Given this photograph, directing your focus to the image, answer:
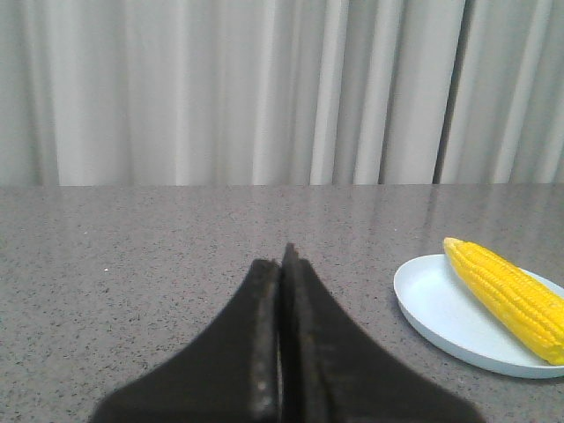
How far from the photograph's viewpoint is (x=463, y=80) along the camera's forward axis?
2.601ft

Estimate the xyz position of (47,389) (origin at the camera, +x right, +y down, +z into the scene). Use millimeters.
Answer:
(-170, 142, 314)

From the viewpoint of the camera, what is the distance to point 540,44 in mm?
783

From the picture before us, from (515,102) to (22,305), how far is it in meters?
0.838

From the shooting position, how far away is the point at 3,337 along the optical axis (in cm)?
36.3

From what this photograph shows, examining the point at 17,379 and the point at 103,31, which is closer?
the point at 17,379

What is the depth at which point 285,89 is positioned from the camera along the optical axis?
0.744 m

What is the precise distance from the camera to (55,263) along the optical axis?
1.576ft

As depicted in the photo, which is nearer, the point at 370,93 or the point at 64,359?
the point at 64,359

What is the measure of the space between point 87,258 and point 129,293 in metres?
0.095

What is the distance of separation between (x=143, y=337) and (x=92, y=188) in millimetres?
417

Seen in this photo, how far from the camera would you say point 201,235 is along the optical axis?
1.870 feet

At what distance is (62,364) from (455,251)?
39.2 centimetres

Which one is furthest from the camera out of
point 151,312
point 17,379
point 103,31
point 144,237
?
point 103,31

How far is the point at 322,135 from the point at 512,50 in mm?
379

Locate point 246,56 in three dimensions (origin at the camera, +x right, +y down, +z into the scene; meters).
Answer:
(-0.060, -0.222, 0.713)

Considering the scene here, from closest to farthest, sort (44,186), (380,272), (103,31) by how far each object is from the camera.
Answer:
1. (380,272)
2. (103,31)
3. (44,186)

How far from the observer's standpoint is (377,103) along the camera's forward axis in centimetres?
77.5

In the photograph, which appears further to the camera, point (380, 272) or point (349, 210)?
point (349, 210)

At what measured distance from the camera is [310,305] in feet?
0.289

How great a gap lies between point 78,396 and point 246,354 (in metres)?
0.303

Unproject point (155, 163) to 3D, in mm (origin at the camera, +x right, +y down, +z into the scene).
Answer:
(-218, -49, 742)

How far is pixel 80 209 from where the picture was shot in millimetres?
629
